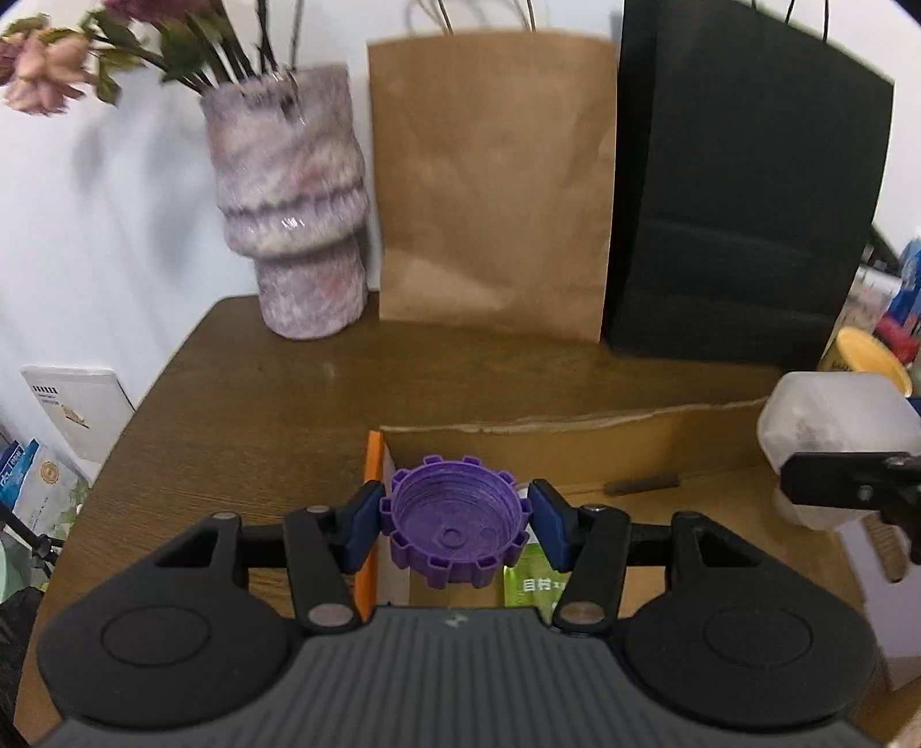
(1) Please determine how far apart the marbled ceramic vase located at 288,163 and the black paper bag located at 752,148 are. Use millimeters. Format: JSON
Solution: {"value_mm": 346}
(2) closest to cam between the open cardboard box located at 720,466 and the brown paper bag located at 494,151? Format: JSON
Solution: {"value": "open cardboard box"}
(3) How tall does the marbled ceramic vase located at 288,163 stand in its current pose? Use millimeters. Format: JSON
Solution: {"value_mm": 230}
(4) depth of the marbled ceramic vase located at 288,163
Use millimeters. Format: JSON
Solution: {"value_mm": 264}
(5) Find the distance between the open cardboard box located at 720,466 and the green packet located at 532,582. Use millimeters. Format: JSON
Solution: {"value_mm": 167}
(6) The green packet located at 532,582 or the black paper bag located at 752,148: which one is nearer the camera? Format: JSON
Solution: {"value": "green packet"}
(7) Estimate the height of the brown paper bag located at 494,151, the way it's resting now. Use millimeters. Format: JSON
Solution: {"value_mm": 251}
